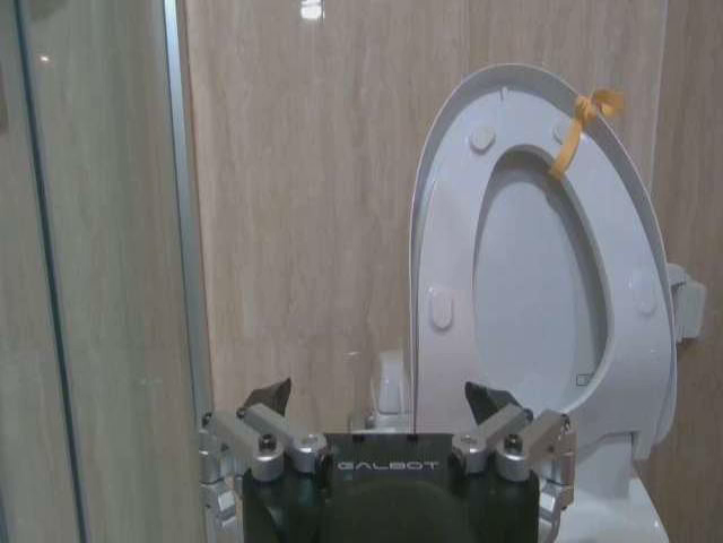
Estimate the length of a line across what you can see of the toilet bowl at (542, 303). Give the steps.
Physical span ≈ 38.3 cm
Edge pixels: (410, 303), (672, 303)
Span in pixels = 672 - 410 = 262 px
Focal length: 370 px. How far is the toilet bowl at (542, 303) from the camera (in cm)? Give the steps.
Depth = focal length × physical span / span in pixels = 370 × 38.3 / 262 = 54.1 cm
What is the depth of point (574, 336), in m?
0.579
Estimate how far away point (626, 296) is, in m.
0.521
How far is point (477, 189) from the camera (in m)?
0.541
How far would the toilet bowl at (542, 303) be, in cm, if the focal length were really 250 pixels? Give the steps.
Depth = focal length × physical span / span in pixels = 250 × 38.3 / 262 = 36.5 cm
